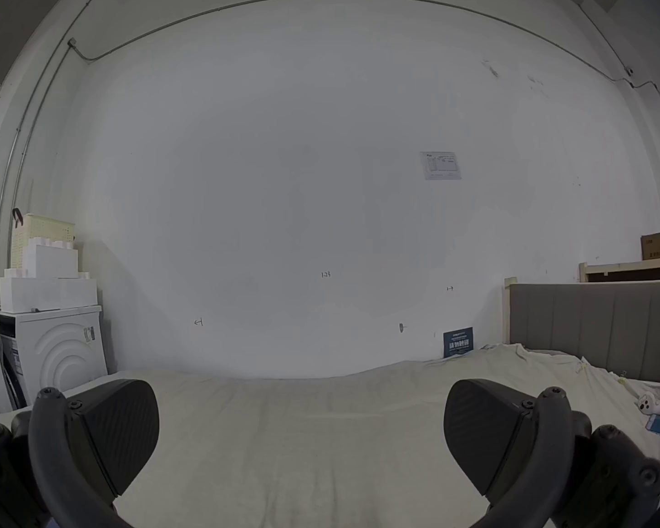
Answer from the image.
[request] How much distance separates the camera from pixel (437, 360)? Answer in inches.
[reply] 44.4 inches
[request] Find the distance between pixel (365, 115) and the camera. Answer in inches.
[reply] 49.1 inches
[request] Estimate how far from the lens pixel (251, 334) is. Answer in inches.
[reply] 45.5 inches
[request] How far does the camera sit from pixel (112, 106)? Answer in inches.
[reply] 47.0 inches
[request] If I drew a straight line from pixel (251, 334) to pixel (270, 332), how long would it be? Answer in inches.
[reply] 3.6 inches
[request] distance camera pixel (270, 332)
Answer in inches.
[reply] 45.6 inches
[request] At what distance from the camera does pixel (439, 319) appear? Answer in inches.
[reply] 47.3 inches
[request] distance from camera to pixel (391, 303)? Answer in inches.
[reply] 47.0 inches
